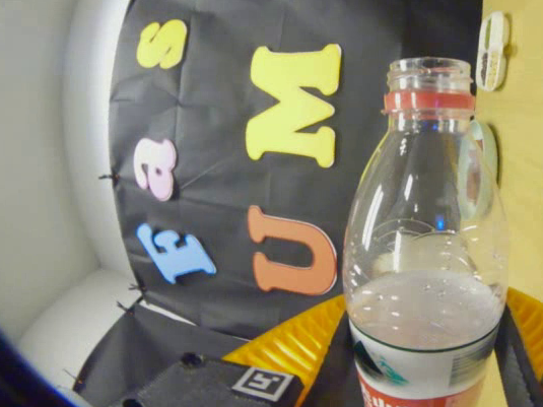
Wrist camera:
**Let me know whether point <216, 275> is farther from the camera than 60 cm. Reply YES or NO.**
YES

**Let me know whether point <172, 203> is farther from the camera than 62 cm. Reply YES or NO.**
YES

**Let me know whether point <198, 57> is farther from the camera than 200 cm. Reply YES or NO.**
NO

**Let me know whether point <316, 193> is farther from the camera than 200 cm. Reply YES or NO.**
NO

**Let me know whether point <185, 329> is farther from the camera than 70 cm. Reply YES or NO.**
YES

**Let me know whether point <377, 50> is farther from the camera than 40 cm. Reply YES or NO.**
YES

